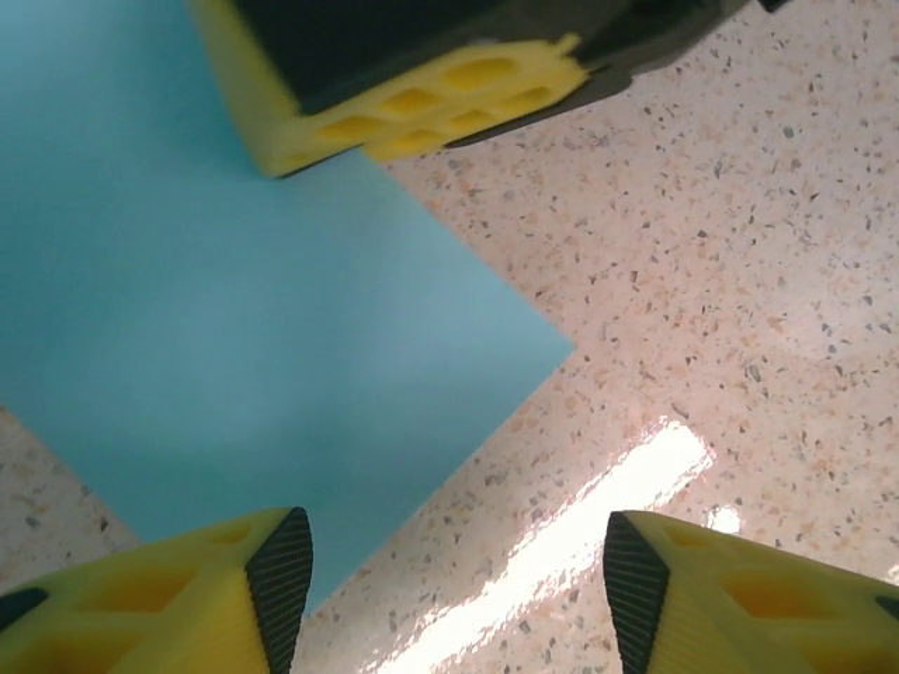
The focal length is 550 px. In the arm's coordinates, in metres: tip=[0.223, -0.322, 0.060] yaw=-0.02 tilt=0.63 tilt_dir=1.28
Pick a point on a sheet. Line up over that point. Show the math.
Sheet: at (252, 322)
Going straight down, the gripper lands at: (423, 495)
Offset right in the image ≈ -0.043 m
Offset up in the image ≈ 0.043 m
Image right, in the arm's axes = (cos(yaw), sin(yaw)) = (cos(-0.02), sin(-0.02)) = (1.000, -0.020)
Image up, in the arm's axes = (-sin(yaw), cos(yaw)) = (0.020, 1.000)
Move = offset right × image right + offset up × image up = -0.043 × (1.000, -0.020) + 0.043 × (0.020, 1.000) = (-0.042, 0.044) m
New position = tip + move = (0.223, -0.322) + (-0.042, 0.044) = (0.181, -0.278) m
Distance to move = √((-0.042)² + 0.044²) = 0.061 m
Lined up already (within 0.02 m)? 0.061 ≥ 0.02, so no
